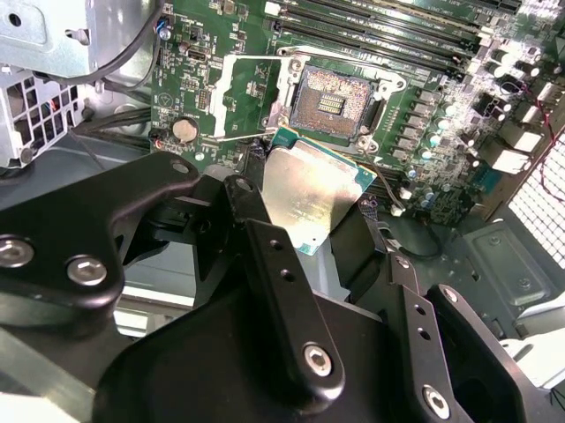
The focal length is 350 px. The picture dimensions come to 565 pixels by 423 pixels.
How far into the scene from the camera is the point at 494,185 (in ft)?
1.002

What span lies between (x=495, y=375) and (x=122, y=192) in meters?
0.106

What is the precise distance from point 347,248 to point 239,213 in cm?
5.9

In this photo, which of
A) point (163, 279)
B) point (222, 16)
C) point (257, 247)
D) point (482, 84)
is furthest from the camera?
point (482, 84)

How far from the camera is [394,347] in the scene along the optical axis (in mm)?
81

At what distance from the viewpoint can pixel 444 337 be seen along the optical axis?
0.339 feet

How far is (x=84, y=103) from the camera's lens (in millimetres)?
303

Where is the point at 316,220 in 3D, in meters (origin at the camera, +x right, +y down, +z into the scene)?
(0.015, 0.005, 0.153)

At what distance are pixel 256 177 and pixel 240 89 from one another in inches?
6.78

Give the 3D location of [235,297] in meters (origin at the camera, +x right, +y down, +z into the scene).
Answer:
(-0.010, 0.020, 0.078)

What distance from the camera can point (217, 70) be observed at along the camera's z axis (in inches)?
10.63

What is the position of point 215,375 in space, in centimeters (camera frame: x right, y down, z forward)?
(-1.1, 2.9, 6.1)

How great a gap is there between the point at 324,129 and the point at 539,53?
0.544 ft

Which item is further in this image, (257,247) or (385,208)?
(385,208)

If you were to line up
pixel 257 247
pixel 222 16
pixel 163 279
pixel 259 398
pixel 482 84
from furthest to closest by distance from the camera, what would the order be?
pixel 482 84
pixel 222 16
pixel 163 279
pixel 257 247
pixel 259 398

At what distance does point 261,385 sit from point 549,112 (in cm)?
31.0

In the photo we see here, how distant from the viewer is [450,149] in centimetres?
30.3

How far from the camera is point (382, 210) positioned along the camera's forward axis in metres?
0.340

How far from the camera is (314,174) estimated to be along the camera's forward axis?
141 mm

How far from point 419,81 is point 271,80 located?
0.116 meters

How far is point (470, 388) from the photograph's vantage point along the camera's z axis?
9.2 centimetres

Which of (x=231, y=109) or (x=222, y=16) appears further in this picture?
(x=231, y=109)

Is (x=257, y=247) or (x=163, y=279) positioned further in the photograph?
(x=163, y=279)
